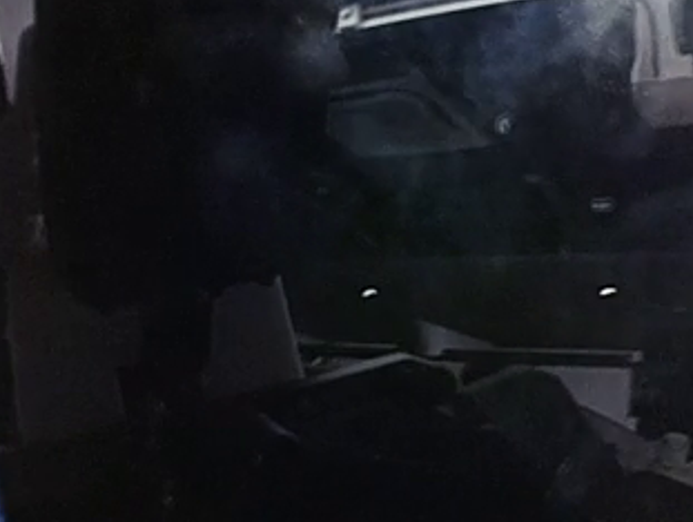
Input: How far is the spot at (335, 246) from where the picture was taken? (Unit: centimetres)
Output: About 5.1 cm.
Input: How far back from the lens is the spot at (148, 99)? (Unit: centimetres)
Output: Looks like 4.7 cm.
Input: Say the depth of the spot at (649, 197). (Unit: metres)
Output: Estimated at 0.051 m.
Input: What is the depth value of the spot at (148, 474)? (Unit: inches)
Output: It's roughly 2.1 in from the lens.
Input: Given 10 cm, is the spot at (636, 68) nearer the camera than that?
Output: Yes
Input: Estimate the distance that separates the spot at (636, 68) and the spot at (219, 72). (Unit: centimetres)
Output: About 2.8 cm, straight-line.
